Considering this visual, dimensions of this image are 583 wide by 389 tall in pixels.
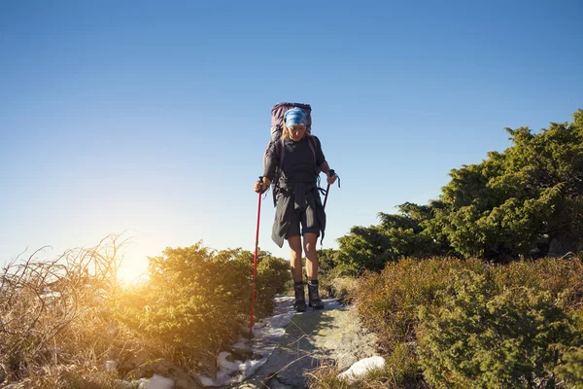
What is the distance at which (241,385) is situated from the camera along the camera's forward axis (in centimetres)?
477

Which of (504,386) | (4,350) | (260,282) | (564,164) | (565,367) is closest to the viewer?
(565,367)

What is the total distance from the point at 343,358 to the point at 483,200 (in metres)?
5.37

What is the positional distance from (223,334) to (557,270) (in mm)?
4995

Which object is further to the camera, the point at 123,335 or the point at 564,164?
the point at 564,164

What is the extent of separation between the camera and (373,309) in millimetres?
5160

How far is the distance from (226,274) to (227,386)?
1.70 metres

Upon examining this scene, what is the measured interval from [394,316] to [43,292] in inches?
161

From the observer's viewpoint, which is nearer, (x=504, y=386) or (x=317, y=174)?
(x=504, y=386)

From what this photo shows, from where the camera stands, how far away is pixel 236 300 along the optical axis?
603 cm

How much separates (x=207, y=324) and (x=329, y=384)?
1670mm

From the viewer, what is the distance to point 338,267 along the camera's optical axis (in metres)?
8.49

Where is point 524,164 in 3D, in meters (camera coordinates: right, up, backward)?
(5.33, 0.68, -9.32)

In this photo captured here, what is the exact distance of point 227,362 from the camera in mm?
5309

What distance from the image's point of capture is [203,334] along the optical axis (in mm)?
4863

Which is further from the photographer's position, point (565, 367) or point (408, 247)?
point (408, 247)

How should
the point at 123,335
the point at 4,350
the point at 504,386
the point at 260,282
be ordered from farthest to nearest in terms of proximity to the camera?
the point at 260,282, the point at 123,335, the point at 4,350, the point at 504,386

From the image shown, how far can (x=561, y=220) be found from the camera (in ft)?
26.9

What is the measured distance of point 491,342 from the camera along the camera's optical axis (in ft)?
10.4

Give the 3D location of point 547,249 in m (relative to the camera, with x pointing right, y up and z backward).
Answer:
(5.58, -1.20, -8.88)

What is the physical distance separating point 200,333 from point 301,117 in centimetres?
328

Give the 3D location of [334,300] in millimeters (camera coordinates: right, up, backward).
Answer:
(757, -1847, -7133)

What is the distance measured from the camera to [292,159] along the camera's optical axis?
6.24 m
